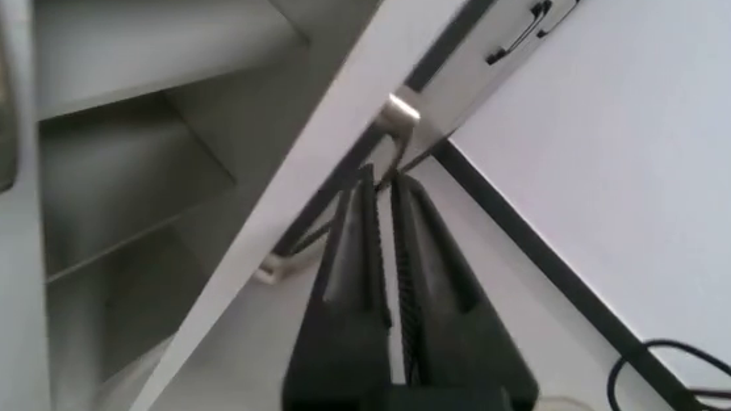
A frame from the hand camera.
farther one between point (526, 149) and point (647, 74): point (526, 149)
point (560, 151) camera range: 110.2 cm
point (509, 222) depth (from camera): 122.7 cm
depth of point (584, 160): 108.0 cm
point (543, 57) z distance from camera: 101.8 cm
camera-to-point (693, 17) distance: 85.9 cm
